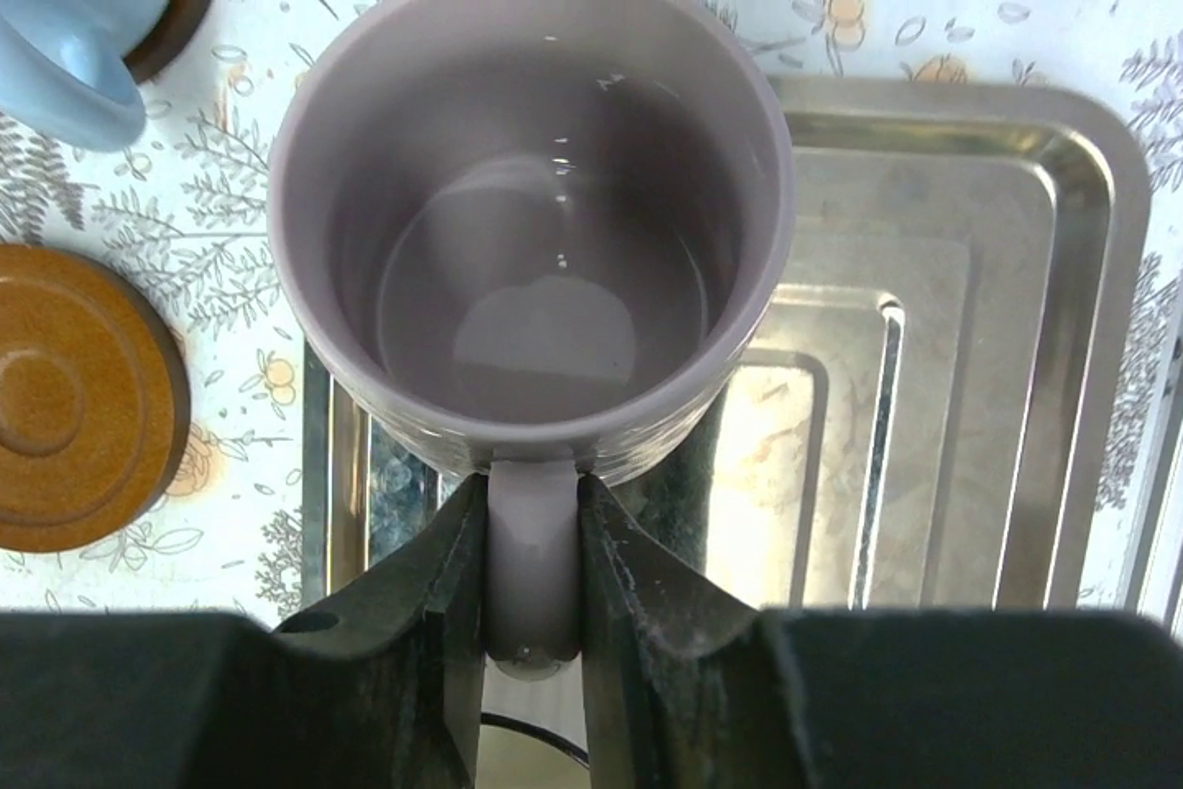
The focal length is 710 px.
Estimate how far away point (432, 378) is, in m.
0.17
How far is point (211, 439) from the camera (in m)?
0.26
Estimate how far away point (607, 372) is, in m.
0.16
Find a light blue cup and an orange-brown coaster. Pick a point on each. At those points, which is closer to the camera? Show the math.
Light blue cup: at (68, 40), depth: about 20.4 cm
Orange-brown coaster: at (30, 377), depth: about 25.0 cm
Compare the depths: 20.4 < 25.0
Closer: light blue cup
